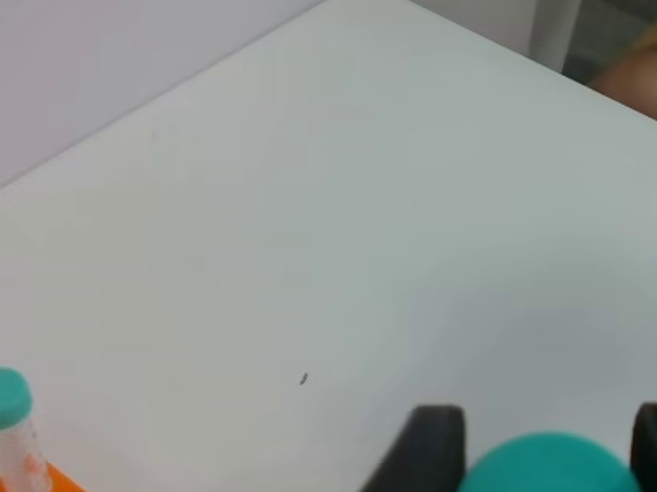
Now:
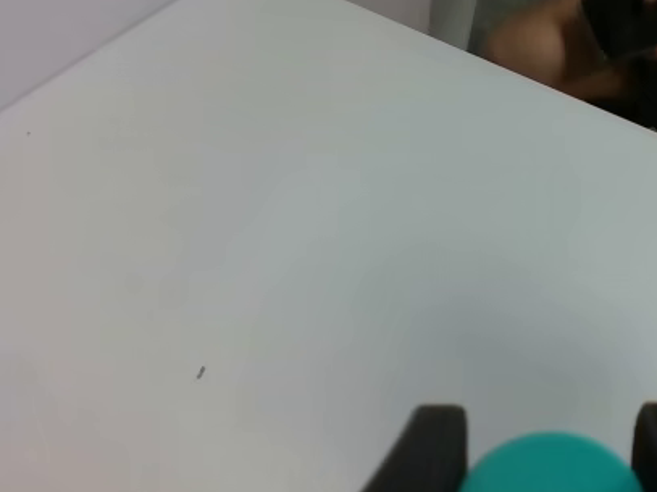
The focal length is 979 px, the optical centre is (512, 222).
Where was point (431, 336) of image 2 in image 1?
[527, 359]
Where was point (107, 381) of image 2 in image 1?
[215, 381]
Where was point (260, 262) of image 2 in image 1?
[365, 274]
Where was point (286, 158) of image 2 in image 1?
[393, 175]
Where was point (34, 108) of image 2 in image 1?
[160, 114]
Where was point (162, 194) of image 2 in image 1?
[275, 203]
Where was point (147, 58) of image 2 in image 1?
[267, 71]
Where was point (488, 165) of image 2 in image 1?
[589, 192]
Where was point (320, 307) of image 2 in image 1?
[420, 323]
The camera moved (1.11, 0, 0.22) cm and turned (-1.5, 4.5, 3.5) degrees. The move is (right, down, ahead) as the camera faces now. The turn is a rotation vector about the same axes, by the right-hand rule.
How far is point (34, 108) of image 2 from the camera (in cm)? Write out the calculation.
Match in image 1: (160, 114)
Lens distortion: too large to triangulate
Estimated depth ≈ 48.3 cm
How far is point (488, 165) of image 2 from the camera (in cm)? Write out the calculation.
Match in image 1: (589, 192)
Lens distortion: small
Without the rotation = (589, 192) rotated by (1.5, -4.5, -3.5) degrees = (509, 164)
Disparity in x = 509 − 488 = 21 px
Pixels from centre = 509 − 512 = -3 px
Depth = (focal length × move right − pixels from centre × move ahead) / disparity = (979 × 1.11 − (-3) × 0.22) / 21 = (1086.69 − (-0.66)) / 21 = 1087.35 / 21 = 51.8 cm
